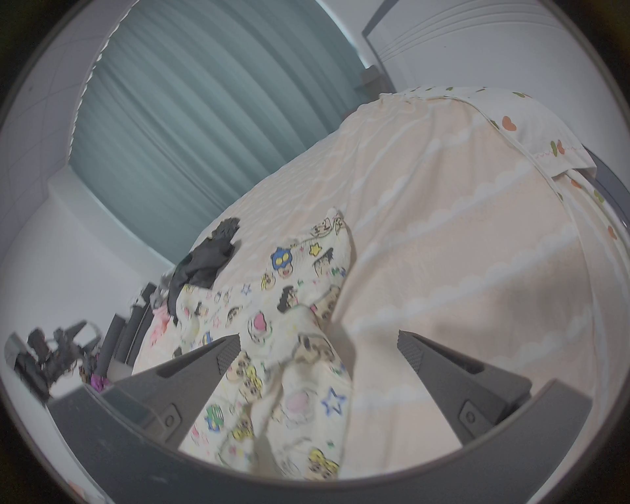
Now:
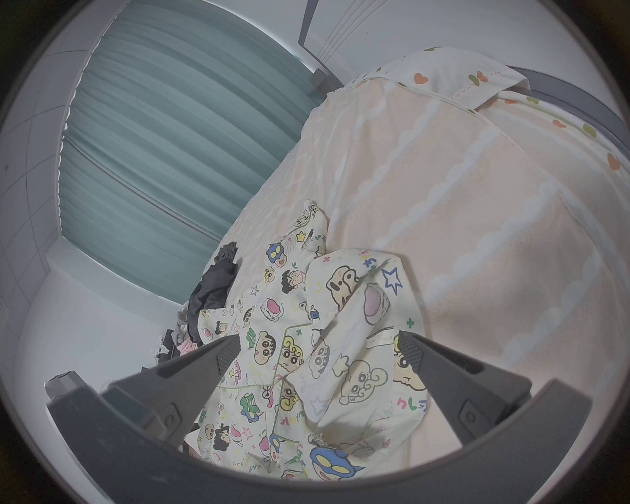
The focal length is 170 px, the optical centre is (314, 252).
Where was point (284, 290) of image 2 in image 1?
[280, 309]
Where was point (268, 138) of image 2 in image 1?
[301, 119]
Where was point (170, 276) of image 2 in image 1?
[164, 231]
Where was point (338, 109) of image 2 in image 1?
[401, 116]
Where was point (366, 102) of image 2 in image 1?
[445, 125]
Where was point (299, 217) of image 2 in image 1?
[318, 223]
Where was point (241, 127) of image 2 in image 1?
[277, 100]
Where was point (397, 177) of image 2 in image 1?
[458, 233]
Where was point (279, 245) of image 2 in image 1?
[287, 252]
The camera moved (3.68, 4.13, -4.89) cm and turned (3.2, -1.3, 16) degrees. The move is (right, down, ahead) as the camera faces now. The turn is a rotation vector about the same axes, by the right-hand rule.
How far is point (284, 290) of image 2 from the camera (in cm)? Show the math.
Match in image 1: (280, 309)
Lens distortion: small
With the camera's turn undone = (280, 309) rotated by (-3.2, 1.3, -16) degrees = (302, 326)
Shift in y = 326 - 290 = 36 px
Pixels from centre = 326 - 252 = 74 px
Depth = (focal length × move down - pixels from centre × move ahead) / shift = (170 × 4.13 - 74 × (-4.89)) / 36 = (702.1 - (-361.86)) / 36 = 1063.96 / 36 = 29.6 cm
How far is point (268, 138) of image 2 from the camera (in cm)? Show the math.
Match in image 1: (301, 119)
Lens distortion: too large to triangulate
Depth by eye ≈ 119.2 cm
